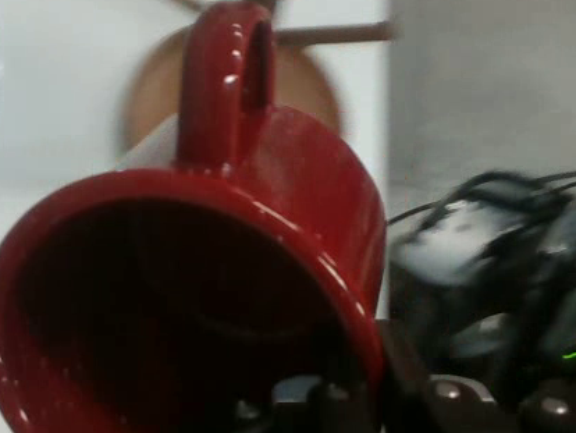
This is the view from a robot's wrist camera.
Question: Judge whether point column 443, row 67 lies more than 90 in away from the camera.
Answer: no

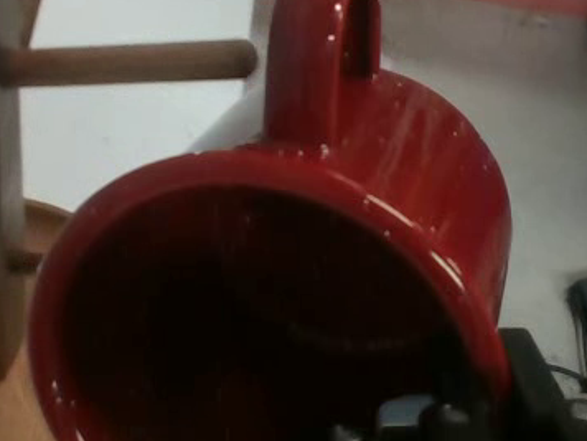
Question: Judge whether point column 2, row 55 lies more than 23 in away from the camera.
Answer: no

